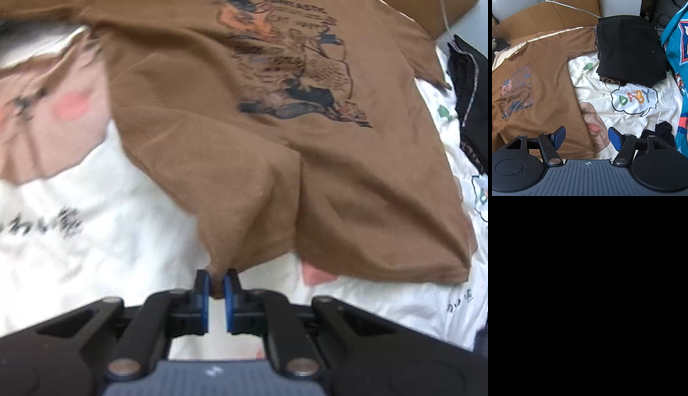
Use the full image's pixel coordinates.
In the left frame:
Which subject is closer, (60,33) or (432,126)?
(60,33)

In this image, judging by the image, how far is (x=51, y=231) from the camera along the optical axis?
21.5 cm

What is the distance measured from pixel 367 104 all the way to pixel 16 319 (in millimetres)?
471

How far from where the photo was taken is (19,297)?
18.6 cm

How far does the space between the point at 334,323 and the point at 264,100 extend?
0.912 ft

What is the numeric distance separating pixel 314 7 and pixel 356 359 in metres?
0.513

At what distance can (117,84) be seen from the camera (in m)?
0.265

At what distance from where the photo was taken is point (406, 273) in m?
0.321

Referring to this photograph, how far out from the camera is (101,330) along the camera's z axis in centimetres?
7.1

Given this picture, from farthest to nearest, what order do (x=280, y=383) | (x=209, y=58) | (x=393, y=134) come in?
(x=393, y=134) > (x=209, y=58) > (x=280, y=383)

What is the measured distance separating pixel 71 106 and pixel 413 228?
41.2cm

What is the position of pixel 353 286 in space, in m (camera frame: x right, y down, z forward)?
(0.121, 0.095, 0.308)

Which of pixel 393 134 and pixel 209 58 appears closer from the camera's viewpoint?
pixel 209 58

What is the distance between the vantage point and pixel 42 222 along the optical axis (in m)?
0.212

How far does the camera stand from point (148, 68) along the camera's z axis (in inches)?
11.03

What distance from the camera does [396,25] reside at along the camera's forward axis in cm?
51.5

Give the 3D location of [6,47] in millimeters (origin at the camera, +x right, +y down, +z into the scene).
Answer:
(-256, -172, 229)
